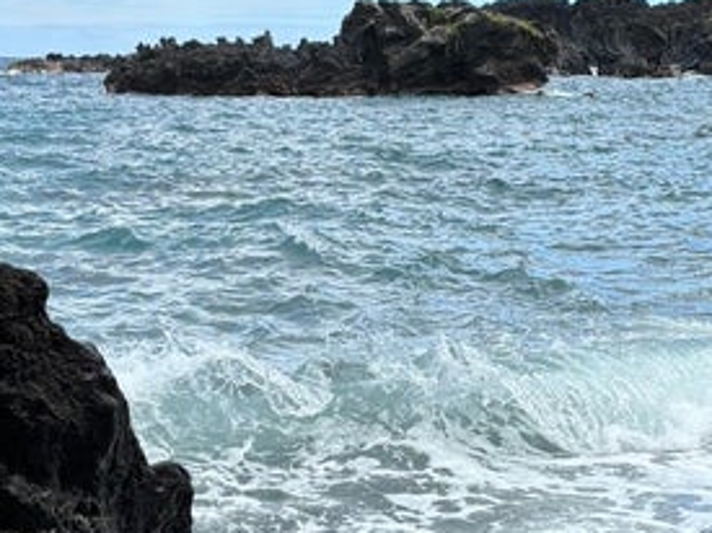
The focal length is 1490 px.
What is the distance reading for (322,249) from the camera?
18.0m

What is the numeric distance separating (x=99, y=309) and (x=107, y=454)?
33.5ft

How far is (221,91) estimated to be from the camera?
75.8 meters

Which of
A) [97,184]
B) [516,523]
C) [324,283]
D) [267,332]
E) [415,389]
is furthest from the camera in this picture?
[97,184]

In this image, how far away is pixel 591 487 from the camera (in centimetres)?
863

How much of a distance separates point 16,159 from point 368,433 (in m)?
22.4

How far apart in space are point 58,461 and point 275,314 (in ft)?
33.3

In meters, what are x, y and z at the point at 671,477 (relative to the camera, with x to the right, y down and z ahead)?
(1.88, 1.26, 8.80)

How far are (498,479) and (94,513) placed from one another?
16.3 feet

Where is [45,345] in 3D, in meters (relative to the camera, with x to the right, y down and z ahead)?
(-0.85, 0.22, 4.15)

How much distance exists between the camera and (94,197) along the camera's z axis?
78.7ft

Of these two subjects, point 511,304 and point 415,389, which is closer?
point 415,389

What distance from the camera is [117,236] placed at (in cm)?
1910

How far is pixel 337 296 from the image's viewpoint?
15204 mm

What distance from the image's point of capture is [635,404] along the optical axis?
10760 mm

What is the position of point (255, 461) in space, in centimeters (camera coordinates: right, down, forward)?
(-63, 122, 937)

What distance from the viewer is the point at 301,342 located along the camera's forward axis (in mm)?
12895

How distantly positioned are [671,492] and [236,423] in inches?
127

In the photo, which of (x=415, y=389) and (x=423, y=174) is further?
(x=423, y=174)

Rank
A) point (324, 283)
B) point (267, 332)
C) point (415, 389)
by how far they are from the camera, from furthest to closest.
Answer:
point (324, 283) → point (267, 332) → point (415, 389)

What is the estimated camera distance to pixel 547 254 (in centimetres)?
1815

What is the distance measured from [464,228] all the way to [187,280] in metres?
5.70

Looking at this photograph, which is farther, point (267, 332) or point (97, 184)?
point (97, 184)
